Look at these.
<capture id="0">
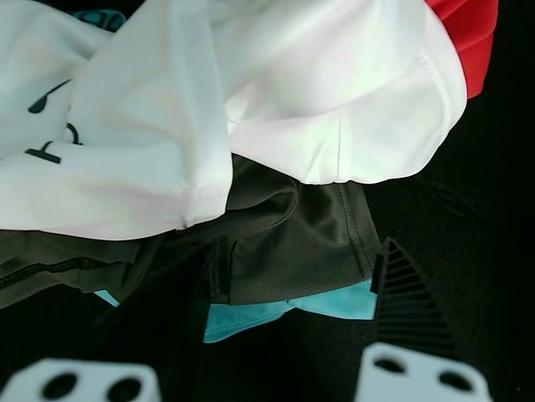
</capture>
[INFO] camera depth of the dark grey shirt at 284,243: 0.26 meters
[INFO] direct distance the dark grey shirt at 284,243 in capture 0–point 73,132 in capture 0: 0.15 meters
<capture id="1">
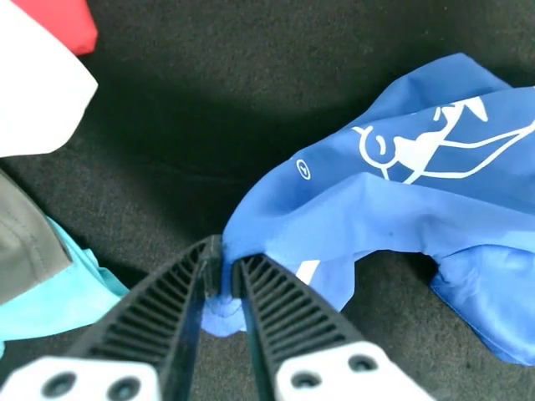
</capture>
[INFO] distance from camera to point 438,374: 0.23 meters
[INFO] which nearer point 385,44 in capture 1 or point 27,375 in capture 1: Point 27,375 in capture 1
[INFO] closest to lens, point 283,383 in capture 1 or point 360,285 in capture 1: Point 283,383 in capture 1
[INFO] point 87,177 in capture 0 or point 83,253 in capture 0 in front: Point 87,177 in capture 0
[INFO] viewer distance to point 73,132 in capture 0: 0.16 meters
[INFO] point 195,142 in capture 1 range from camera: 0.24 meters
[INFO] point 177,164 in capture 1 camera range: 0.24 meters
